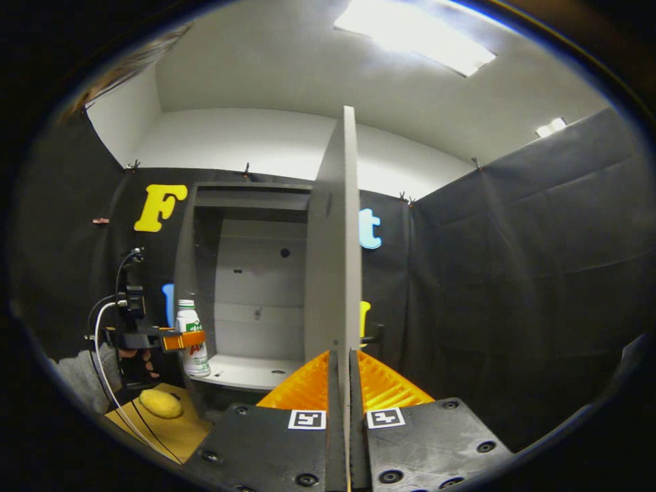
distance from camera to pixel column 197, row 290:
516 millimetres
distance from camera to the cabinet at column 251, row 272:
702 millimetres
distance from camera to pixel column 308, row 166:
1351 millimetres
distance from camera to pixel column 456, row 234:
904 millimetres
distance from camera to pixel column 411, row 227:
1226 millimetres
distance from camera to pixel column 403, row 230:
1195 millimetres
